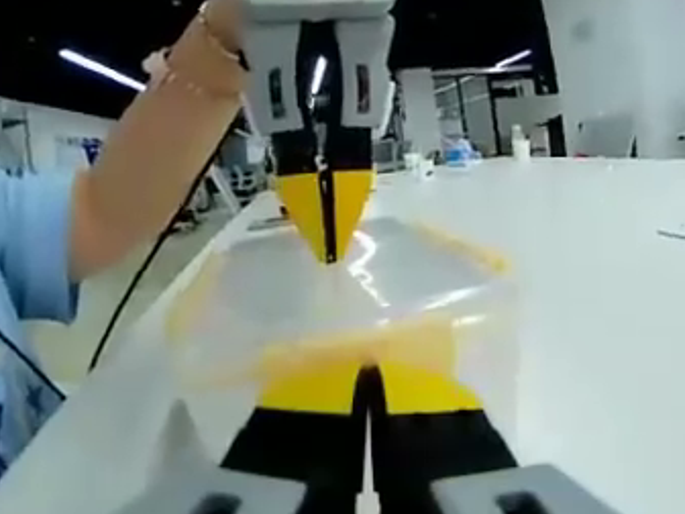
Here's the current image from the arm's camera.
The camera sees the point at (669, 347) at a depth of 196 millimeters.
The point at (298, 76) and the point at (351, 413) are 168 millimeters apart.
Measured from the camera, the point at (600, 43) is 2490 millimeters away.
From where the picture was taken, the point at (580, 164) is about 1152 millimeters away.
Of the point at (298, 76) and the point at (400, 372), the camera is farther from the point at (298, 76).
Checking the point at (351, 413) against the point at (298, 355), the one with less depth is the point at (351, 413).
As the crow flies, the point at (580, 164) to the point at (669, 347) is 1145 millimeters.
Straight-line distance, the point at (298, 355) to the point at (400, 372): 35 millimeters.
